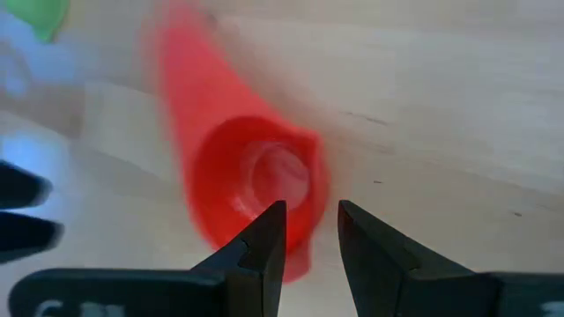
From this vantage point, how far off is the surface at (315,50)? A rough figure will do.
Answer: about 13 cm
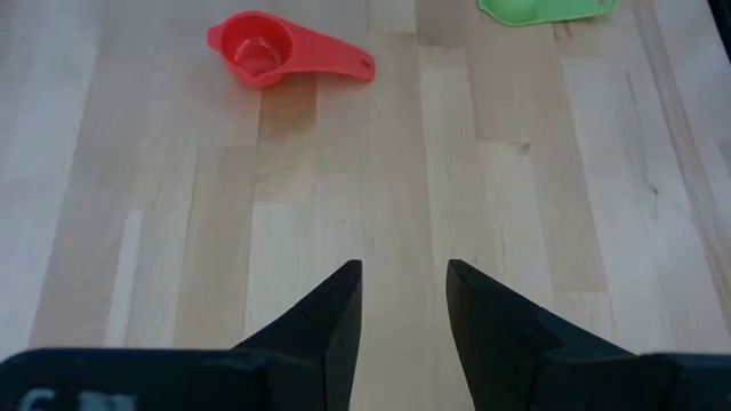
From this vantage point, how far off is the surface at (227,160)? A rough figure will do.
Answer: about 30 cm
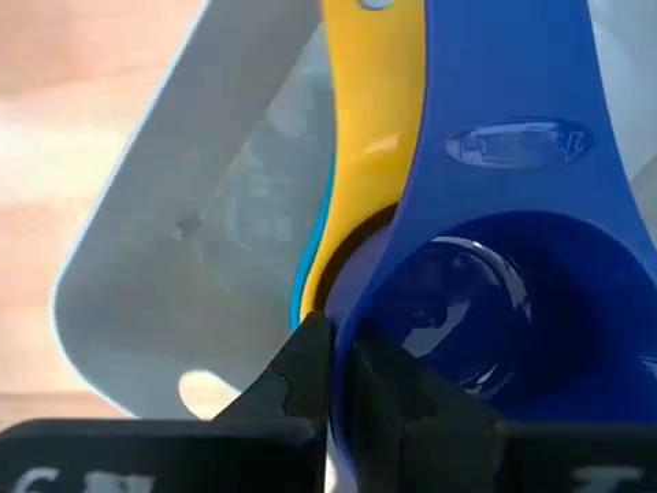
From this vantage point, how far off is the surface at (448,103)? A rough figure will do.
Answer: about 9 cm
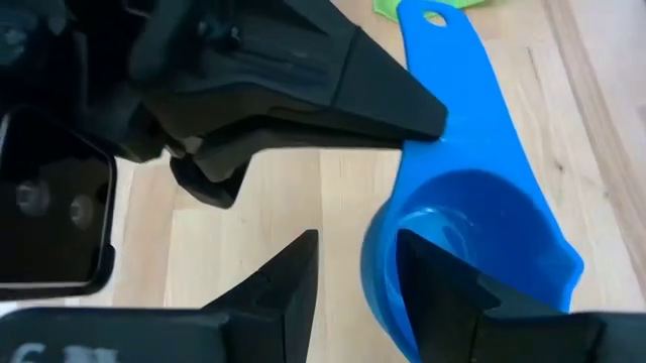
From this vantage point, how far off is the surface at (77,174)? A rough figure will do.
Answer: about 9 cm
